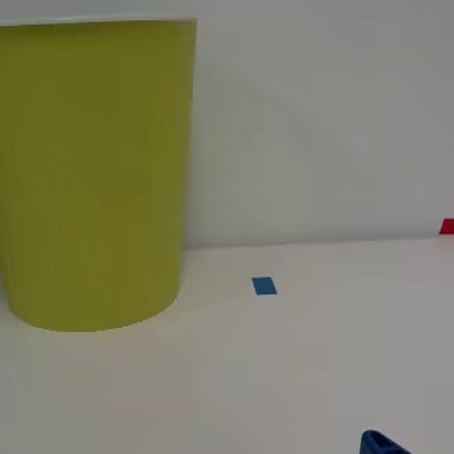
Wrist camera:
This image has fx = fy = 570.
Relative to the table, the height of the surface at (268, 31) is 217 mm.
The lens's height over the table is 224 mm.
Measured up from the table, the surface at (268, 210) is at 37 mm.
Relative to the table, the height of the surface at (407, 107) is 142 mm.
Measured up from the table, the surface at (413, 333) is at 0 mm.
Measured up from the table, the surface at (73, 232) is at 86 mm.
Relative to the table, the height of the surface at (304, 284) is 0 mm.
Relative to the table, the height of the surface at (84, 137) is 156 mm.
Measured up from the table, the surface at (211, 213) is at 37 mm.
